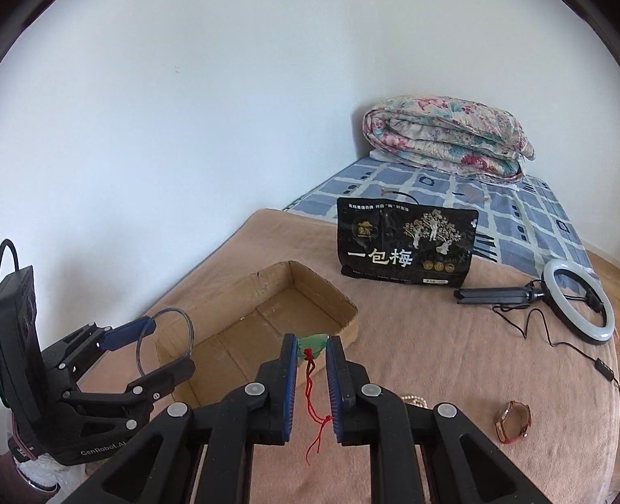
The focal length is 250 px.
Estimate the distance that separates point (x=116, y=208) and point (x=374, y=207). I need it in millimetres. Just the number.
451

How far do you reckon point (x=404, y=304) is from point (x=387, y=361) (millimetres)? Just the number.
115

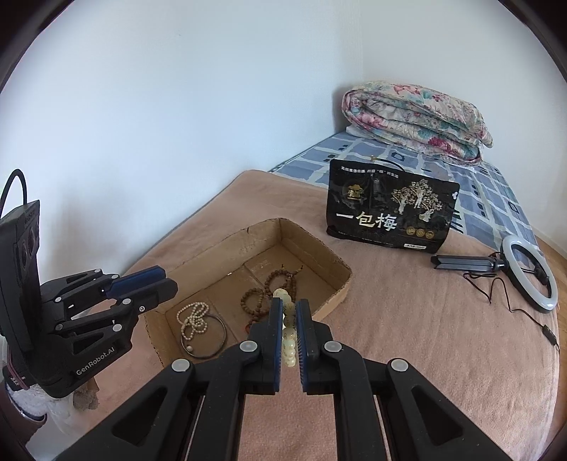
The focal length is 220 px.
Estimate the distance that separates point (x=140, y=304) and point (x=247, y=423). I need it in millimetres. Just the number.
186

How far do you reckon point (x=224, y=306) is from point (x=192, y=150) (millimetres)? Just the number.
351

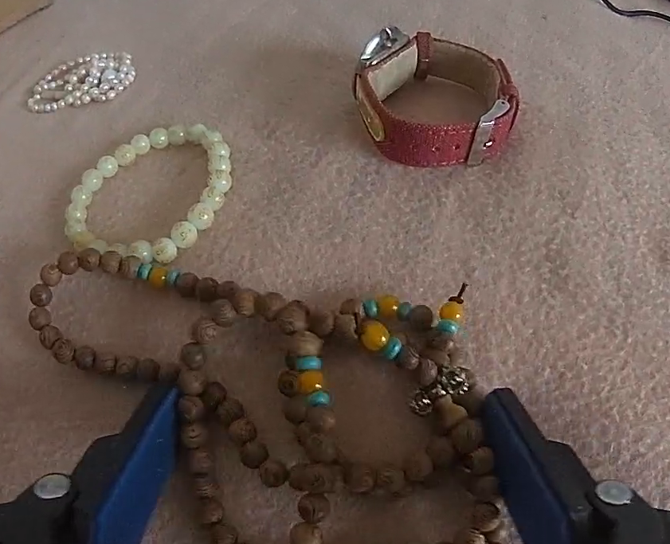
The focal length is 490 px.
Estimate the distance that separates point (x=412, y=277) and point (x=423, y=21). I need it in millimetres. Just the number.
144

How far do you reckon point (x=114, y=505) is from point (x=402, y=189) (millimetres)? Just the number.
120

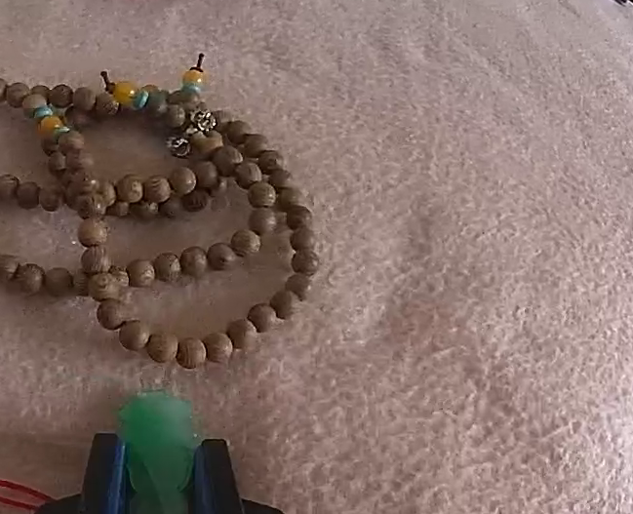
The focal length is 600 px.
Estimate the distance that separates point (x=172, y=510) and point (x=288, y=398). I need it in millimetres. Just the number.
37

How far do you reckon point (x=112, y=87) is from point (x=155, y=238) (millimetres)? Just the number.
40

